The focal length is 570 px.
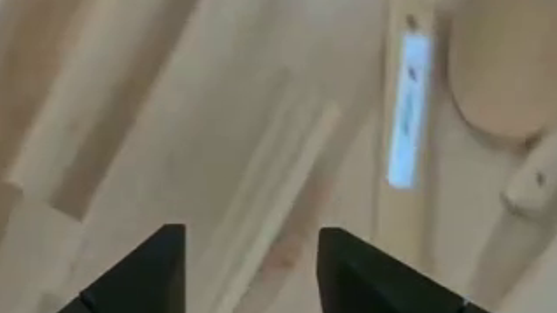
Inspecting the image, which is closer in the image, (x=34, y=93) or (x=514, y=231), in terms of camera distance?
(x=34, y=93)

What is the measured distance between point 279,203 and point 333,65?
0.074 m

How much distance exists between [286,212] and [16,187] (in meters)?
0.137

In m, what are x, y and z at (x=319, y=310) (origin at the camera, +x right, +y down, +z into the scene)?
(0.020, 0.079, 0.295)

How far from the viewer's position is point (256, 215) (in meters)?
0.289

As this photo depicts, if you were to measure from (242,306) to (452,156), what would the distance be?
130 mm

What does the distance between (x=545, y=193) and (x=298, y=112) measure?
0.132 meters

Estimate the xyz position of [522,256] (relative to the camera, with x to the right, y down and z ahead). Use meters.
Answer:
(0.123, 0.051, 0.308)

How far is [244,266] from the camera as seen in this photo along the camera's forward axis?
0.949 feet

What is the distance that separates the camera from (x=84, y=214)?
0.277 metres

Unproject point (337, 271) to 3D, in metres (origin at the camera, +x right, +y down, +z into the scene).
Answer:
(0.009, 0.018, 0.089)

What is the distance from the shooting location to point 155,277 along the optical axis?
0.079 m

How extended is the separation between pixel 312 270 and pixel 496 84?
129 millimetres

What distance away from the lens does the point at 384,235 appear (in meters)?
0.293

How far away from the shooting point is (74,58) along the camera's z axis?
272 millimetres

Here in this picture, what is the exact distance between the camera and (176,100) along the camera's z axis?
11.03 inches

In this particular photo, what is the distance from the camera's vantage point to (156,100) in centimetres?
27.9

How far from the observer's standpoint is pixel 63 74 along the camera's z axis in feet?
0.891

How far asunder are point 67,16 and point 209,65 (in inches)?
2.95
